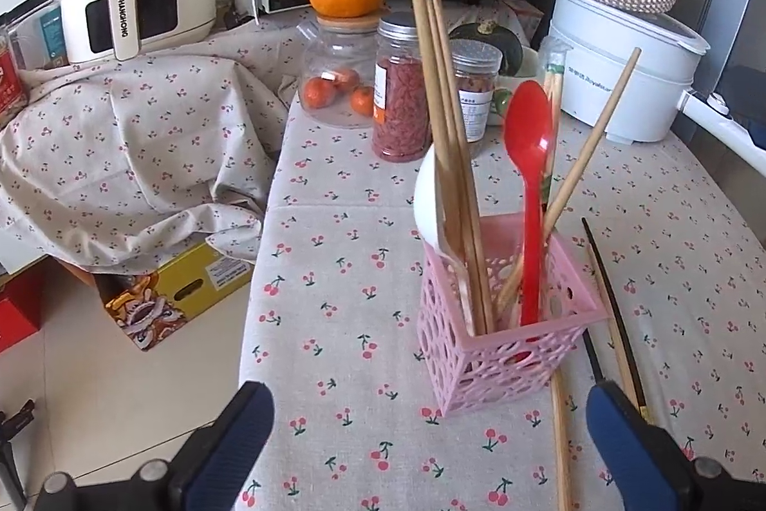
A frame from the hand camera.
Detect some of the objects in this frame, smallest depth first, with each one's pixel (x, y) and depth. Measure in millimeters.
white spoon: [427, 202]; 170 mm
red spoon: [528, 129]; 176 mm
pink plastic basket: [467, 372]; 193 mm
wooden chopstick: [506, 296]; 217 mm
glass jar: [476, 64]; 324 mm
glass jar: [401, 132]; 365 mm
orange fruit: [345, 79]; 401 mm
glass jar: [335, 88]; 410 mm
orange fruit: [317, 93]; 415 mm
orange fruit: [361, 99]; 418 mm
yellow cardboard box: [158, 303]; 513 mm

